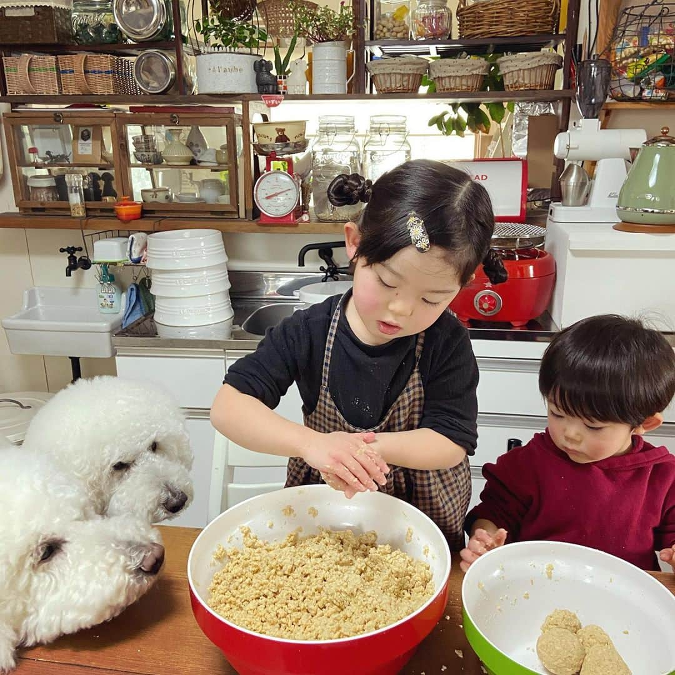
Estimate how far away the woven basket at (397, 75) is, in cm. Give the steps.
Edge pixels: (368, 72), (428, 67)
Physical span: about 20.1 cm
Span in the image = sqrt((428 - 368)^2 + (72 - 67)^2) = 60 px
Focal length: about 600 px
Distance = focal length * physical span / span in the image = 600 * 20.1 / 60 = 201.0 cm
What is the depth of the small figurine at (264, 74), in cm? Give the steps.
Edge pixels: (262, 58), (268, 94)
Physical span: about 12.6 cm
Span in the image = sqrt((268 - 262)^2 + (94 - 58)^2) = 36 px
Distance = focal length * physical span / span in the image = 600 * 12.6 / 36 = 210.0 cm
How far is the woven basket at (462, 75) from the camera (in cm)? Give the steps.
Edge pixels: (429, 76), (487, 74)
Physical span: about 19.3 cm
Span in the image = sqrt((487 - 429)^2 + (76 - 74)^2) = 58 px
Distance = focal length * physical span / span in the image = 600 * 19.3 / 58 = 199.7 cm
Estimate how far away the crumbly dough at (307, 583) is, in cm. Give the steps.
Edge pixels: (209, 585), (434, 587)
Physical span: about 26.4 cm
Span in the image = sqrt((434 - 209)^2 + (587 - 585)^2) = 225 px
Distance = focal length * physical span / span in the image = 600 * 26.4 / 225 = 70.4 cm
